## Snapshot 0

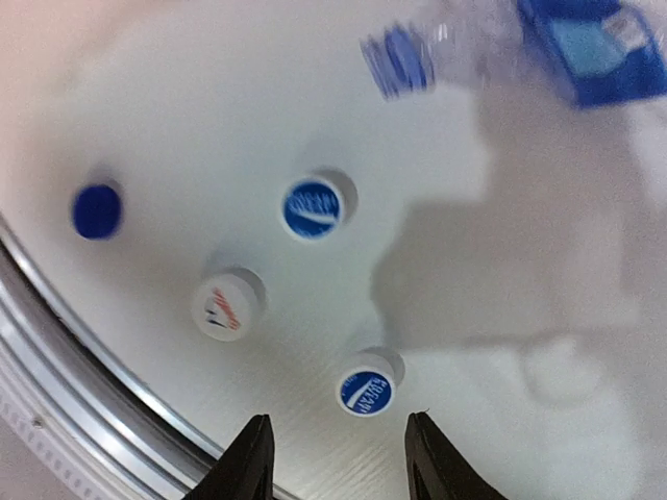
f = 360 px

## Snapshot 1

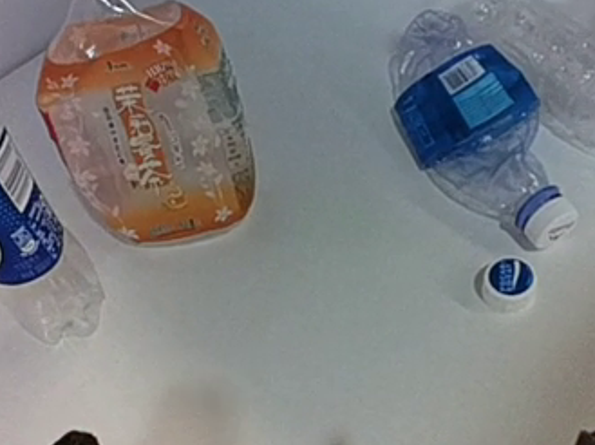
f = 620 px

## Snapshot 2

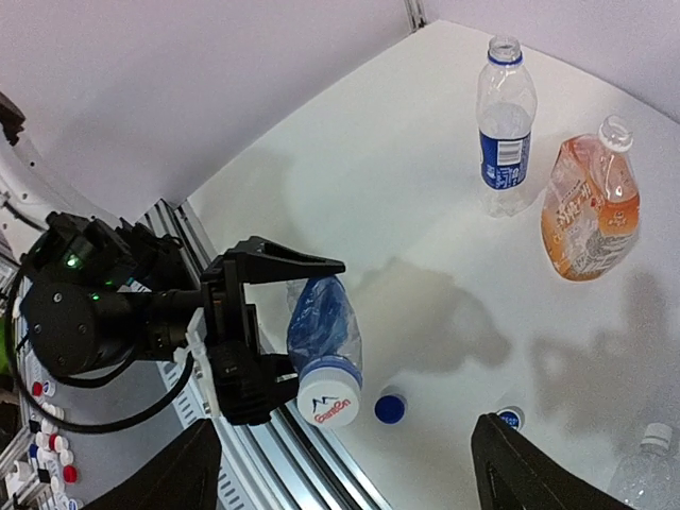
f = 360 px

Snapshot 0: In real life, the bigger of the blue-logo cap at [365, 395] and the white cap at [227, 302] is the white cap.
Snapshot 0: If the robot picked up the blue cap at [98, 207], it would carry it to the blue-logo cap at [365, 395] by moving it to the right in the frame.
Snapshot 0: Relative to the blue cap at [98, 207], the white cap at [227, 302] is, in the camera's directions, 3 inches to the right, 2 inches down and 0 inches back.
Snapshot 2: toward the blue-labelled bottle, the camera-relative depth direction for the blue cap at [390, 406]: closer
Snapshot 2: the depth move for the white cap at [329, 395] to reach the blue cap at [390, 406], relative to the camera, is farther
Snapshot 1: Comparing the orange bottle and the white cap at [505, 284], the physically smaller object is the white cap.
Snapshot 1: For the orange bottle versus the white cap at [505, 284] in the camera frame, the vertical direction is up.
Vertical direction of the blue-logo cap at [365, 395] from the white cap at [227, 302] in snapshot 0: down
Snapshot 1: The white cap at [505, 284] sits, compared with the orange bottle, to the right in the photo.
